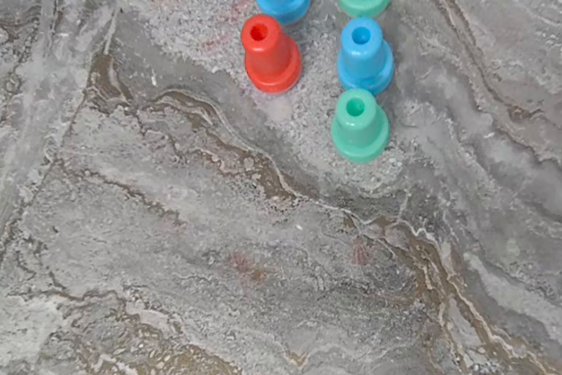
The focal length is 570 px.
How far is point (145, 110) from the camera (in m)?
0.279
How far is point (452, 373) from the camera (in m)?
0.246
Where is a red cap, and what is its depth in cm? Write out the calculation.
Pixel: (270, 49)
Edge pixels: (265, 16), (277, 92)
Apparent size = √((277 - 265)² + (92 - 16)²) = 77 px
Physical size ≈ 3.2 cm
Distance from the camera = focal length × physical size / apparent size = 570 × 3.2 / 77 = 23.7 cm
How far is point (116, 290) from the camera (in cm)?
26.8
